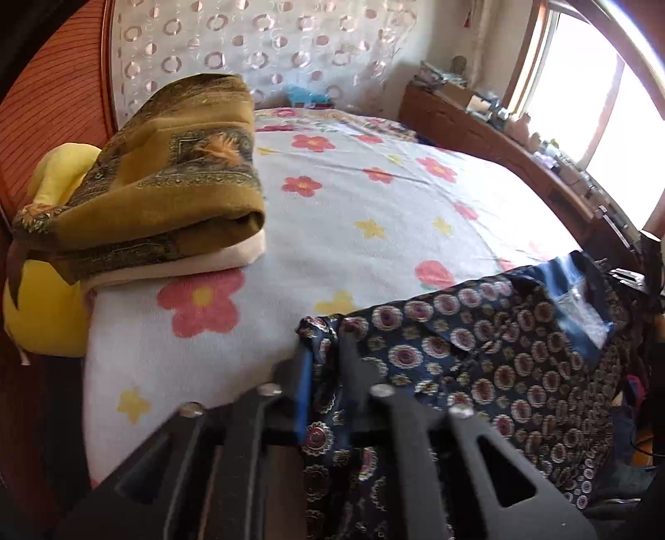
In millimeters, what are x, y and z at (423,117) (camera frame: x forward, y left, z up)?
(1652, -778, 1318)

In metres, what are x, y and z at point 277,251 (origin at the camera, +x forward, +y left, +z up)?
(0.161, 0.031, 0.019)

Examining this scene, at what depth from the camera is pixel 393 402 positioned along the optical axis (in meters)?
0.067

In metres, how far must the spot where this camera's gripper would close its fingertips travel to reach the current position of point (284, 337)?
0.022

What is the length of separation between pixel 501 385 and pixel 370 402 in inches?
3.91

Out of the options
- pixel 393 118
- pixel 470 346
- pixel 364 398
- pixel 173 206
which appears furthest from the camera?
pixel 393 118

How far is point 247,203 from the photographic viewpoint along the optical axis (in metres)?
0.120

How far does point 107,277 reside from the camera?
0.370 feet

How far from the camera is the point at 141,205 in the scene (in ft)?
0.327

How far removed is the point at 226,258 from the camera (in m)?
0.135

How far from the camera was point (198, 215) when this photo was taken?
110 millimetres

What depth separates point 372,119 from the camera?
4.043 ft

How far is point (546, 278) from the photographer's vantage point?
0.482ft

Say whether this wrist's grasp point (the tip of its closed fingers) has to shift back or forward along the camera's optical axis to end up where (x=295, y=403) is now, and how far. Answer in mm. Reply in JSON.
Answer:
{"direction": "back", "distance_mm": 61}

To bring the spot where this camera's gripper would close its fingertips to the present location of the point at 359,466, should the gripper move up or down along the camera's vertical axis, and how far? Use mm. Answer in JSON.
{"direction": "down", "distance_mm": 40}

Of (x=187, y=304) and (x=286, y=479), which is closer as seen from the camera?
(x=286, y=479)

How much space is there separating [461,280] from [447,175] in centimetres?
19.2

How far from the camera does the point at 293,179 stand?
21.8cm

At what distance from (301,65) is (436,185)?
1864 mm

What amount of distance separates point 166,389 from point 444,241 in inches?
8.75

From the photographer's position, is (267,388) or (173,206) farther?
(173,206)

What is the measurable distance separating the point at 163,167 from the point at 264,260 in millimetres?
101

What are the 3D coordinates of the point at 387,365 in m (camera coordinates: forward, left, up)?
(0.120, -0.030, -0.042)

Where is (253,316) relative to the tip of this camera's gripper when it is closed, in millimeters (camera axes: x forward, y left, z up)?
(1, 38, 16)

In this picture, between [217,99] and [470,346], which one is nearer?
[470,346]

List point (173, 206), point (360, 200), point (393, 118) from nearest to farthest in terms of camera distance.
point (173, 206) → point (360, 200) → point (393, 118)

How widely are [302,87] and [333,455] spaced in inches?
82.73
